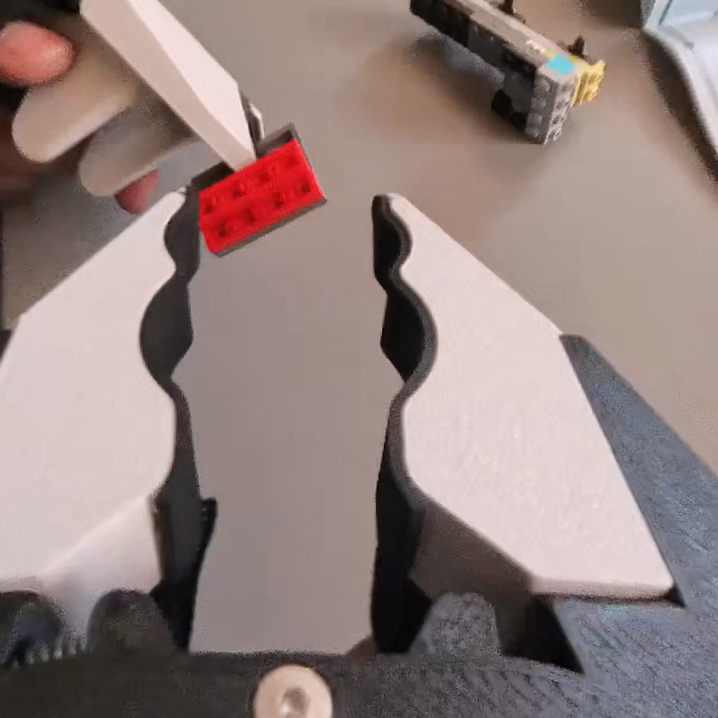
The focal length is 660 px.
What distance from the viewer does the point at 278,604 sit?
20.0 cm

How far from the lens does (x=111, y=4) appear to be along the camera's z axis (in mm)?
150

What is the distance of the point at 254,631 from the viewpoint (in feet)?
0.651

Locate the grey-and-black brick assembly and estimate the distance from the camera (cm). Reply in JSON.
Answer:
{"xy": [512, 51], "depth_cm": 21.9}

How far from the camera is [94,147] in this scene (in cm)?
20.3

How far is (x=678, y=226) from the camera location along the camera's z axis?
228 millimetres

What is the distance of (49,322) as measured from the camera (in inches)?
3.55

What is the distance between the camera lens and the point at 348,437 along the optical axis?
21.3 cm

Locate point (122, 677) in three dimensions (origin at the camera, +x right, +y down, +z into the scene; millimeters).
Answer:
(-19, 25, 55)

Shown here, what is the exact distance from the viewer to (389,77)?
0.843 feet
